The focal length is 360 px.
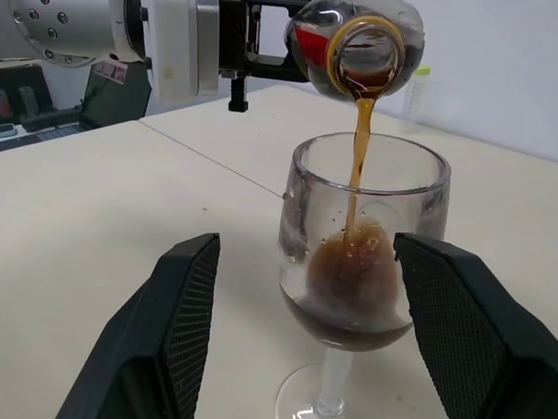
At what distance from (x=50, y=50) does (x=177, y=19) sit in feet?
0.358

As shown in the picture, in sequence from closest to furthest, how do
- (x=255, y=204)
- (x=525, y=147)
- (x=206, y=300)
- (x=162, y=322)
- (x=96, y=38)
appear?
1. (x=162, y=322)
2. (x=206, y=300)
3. (x=96, y=38)
4. (x=255, y=204)
5. (x=525, y=147)

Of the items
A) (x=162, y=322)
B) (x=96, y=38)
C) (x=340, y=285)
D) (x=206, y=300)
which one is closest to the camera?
(x=162, y=322)

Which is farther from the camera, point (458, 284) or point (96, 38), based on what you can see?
point (96, 38)

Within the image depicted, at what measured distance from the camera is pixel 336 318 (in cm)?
14.7

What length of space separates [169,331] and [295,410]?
0.185 meters

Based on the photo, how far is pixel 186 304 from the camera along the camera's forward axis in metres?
0.067

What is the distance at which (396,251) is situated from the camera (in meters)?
0.106

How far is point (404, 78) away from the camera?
0.472ft

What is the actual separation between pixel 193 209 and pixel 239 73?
22.1 cm

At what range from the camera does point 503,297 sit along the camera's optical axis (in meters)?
0.067

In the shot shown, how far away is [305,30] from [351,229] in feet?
0.286

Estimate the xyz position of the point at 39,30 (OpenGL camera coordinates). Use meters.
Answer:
(-0.136, 0.101, -0.199)

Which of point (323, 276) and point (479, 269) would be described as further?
point (323, 276)

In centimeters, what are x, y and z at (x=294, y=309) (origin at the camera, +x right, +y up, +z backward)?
(0.7, -4.5, -16.2)

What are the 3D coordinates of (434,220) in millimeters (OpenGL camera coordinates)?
(60, -4, -141)

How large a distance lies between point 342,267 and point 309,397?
120 mm

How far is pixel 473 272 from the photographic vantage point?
0.237 feet

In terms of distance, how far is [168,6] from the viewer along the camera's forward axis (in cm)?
14.8

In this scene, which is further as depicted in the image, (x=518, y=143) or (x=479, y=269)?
(x=518, y=143)

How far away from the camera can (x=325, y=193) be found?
137 millimetres

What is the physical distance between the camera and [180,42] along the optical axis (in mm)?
158

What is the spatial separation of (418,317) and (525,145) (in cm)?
59.6
